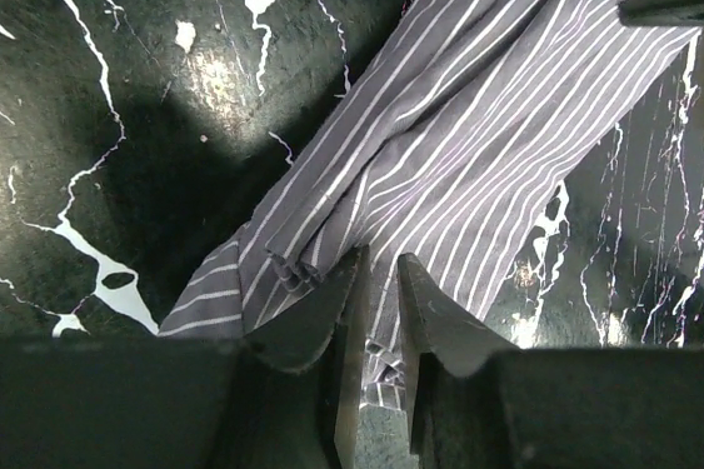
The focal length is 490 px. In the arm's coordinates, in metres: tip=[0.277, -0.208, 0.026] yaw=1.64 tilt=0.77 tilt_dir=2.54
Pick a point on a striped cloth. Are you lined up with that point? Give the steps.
Striped cloth: at (508, 68)
Where the gripper would land if it went straight down: (376, 258)
Offset right in the image ≈ 0.031 m
Offset up in the image ≈ 0.057 m
Image right, in the arm's axes = (cos(yaw), sin(yaw)) = (cos(1.64), sin(1.64)) = (-0.069, 0.998)
Image up, in the arm's axes = (-sin(yaw), cos(yaw)) = (-0.998, -0.069)
Move = offset right × image right + offset up × image up = 0.031 × (-0.069, 0.998) + 0.057 × (-0.998, -0.069) = (-0.059, 0.027) m
Target = tip + move = (0.277, -0.208) + (-0.059, 0.027) = (0.218, -0.181) m
Length of the move = √((-0.059)² + 0.027²) = 0.065 m
Lined up (within 0.02 m)? 0.065 ≥ 0.02, so no
